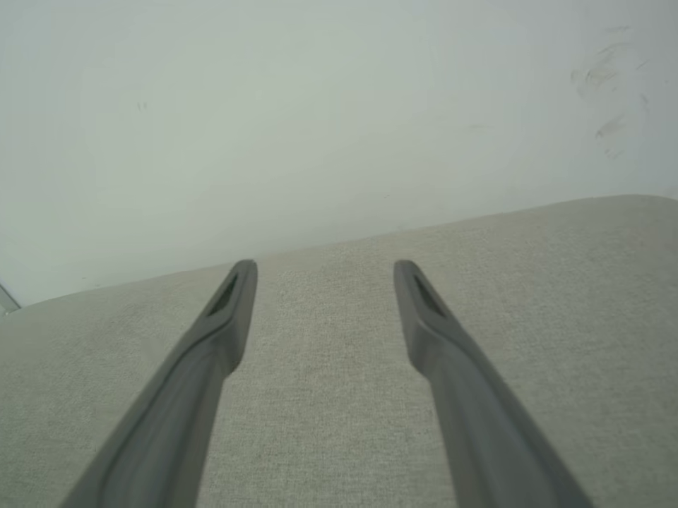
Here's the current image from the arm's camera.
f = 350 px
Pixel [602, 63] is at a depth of 50.8 cm.
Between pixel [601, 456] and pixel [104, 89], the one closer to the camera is pixel [601, 456].
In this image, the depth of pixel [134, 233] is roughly 72.3 cm.
